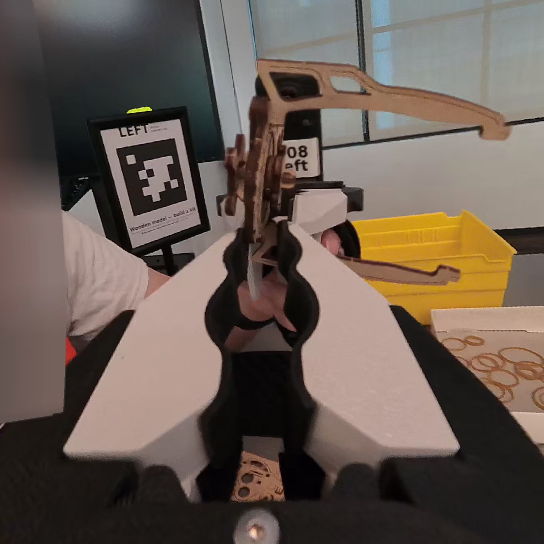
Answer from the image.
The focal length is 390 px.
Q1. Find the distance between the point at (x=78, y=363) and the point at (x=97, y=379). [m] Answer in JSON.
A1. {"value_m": 0.007}

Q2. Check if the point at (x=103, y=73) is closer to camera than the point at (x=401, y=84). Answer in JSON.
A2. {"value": true}

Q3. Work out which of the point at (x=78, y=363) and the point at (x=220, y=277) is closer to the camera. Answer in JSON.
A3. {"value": "point at (x=78, y=363)"}

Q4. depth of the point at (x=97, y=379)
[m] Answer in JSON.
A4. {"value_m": 0.076}

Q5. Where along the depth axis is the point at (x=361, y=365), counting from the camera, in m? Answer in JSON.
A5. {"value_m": 0.080}

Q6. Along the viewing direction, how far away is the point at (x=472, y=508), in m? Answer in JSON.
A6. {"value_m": 0.058}

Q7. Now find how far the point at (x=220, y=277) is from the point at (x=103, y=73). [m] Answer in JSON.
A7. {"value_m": 1.639}

